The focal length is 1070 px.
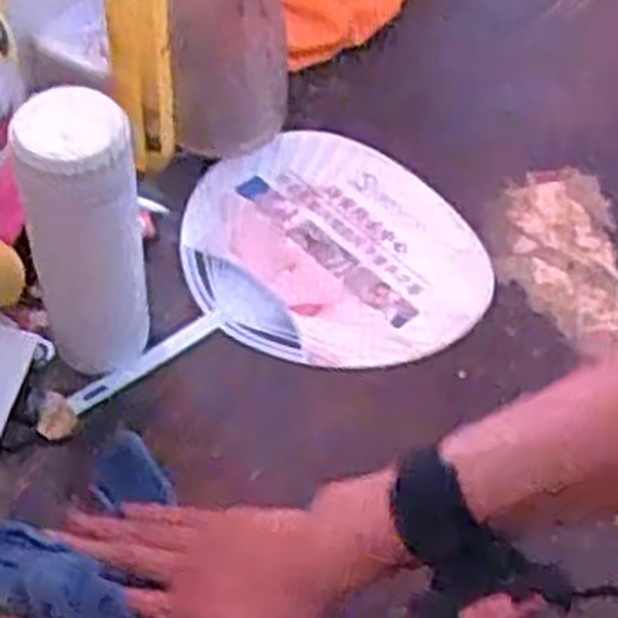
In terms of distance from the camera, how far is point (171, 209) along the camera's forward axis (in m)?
0.78

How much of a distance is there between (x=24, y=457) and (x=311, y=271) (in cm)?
22.9

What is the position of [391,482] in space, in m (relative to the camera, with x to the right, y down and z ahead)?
(0.038, 0.081, 0.498)

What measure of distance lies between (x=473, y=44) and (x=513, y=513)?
0.60 meters

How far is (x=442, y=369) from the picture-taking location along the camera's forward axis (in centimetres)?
69.4

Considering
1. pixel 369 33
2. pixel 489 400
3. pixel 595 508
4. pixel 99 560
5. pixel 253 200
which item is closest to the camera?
pixel 595 508

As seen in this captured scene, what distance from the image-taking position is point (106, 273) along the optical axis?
2.099 ft

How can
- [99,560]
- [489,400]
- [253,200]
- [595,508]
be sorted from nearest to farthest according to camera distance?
[595,508], [99,560], [489,400], [253,200]

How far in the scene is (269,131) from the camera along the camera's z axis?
32.35 inches

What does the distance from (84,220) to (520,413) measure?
27.9 centimetres

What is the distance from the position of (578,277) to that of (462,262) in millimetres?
79

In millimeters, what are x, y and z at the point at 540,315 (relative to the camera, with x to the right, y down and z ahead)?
(156, 4, 731)

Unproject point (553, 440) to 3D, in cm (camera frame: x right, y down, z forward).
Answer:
(10.3, 5.5, 45.5)

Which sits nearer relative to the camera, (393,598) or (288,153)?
(393,598)

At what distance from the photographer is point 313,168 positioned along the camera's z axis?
805 millimetres

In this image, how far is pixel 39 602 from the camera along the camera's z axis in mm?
547

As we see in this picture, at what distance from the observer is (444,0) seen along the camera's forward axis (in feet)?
3.15

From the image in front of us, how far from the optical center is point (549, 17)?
0.99 m

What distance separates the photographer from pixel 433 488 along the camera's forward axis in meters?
0.49

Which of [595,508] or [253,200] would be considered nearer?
[595,508]

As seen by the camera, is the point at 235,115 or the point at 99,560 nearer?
the point at 99,560

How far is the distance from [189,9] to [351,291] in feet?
0.71

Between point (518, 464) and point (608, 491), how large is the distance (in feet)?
0.12
